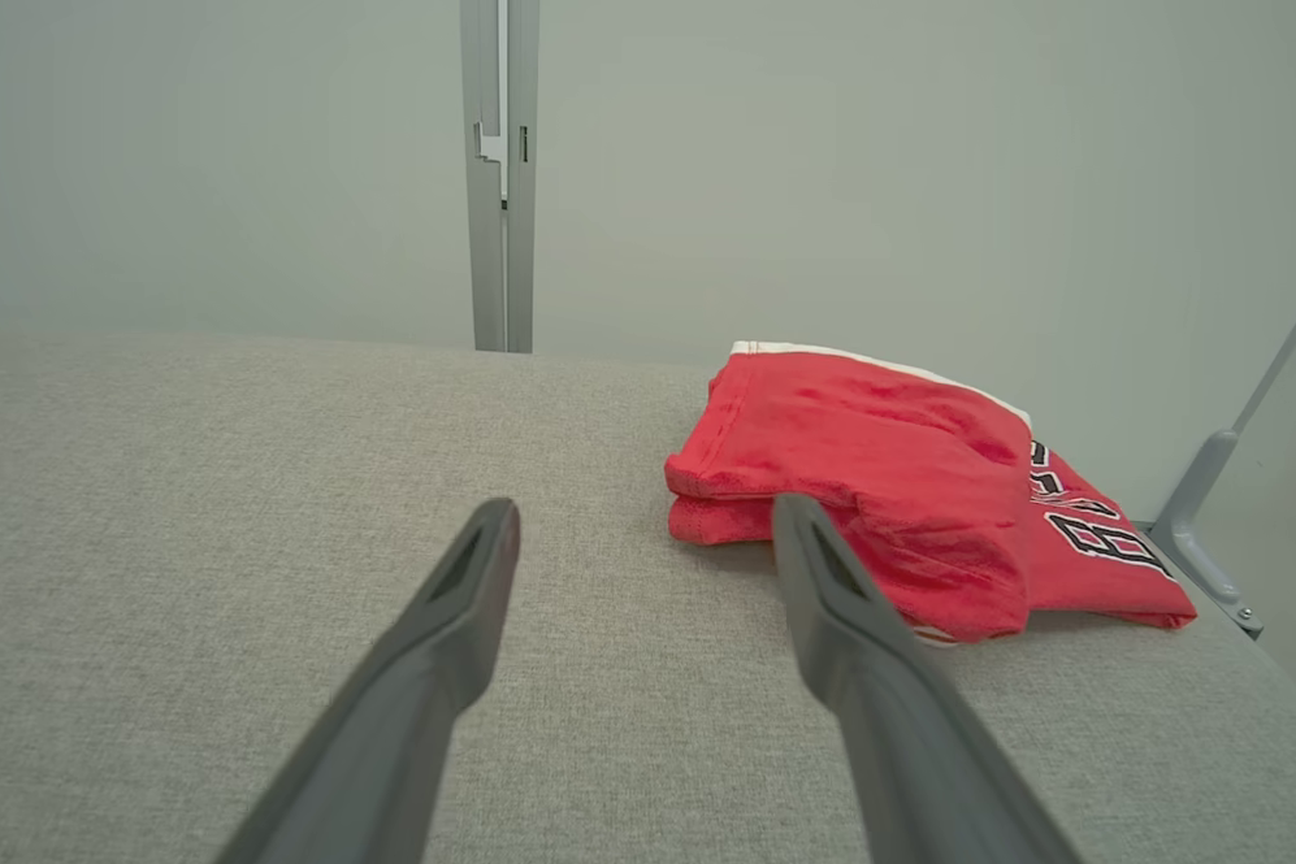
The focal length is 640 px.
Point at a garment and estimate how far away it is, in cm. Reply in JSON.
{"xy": [896, 482], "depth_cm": 24.6}
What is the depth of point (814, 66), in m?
0.600
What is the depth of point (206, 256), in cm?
68.3
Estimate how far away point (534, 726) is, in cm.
22.4
